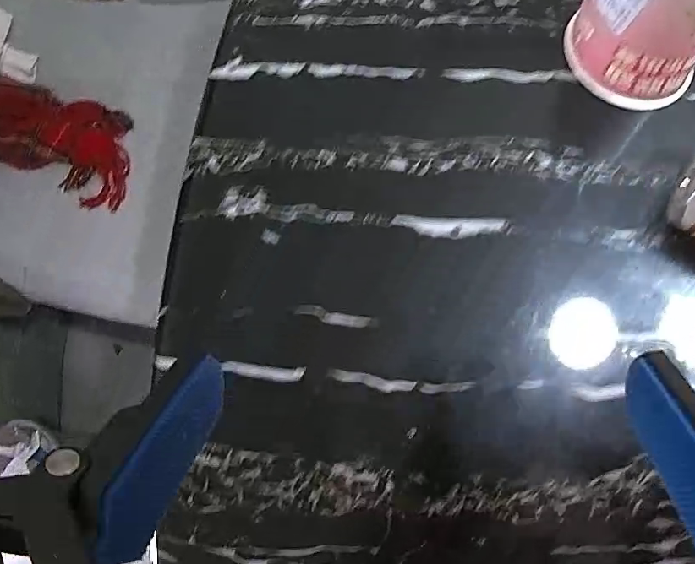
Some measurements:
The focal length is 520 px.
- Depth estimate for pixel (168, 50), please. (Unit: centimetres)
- About 70.6 cm
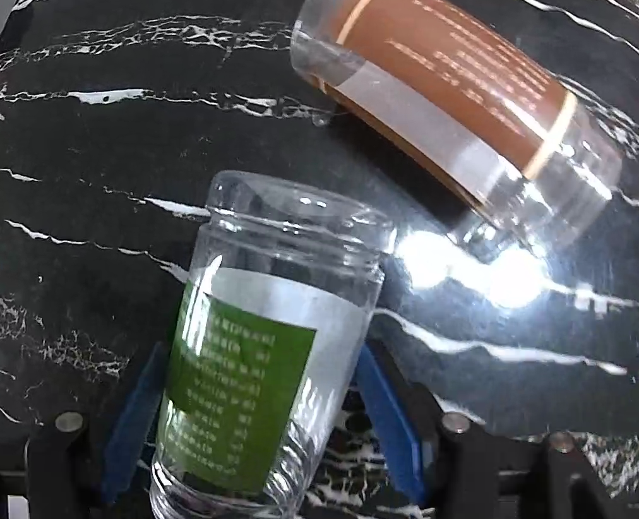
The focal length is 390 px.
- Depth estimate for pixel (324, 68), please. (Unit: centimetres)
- About 12.8 cm
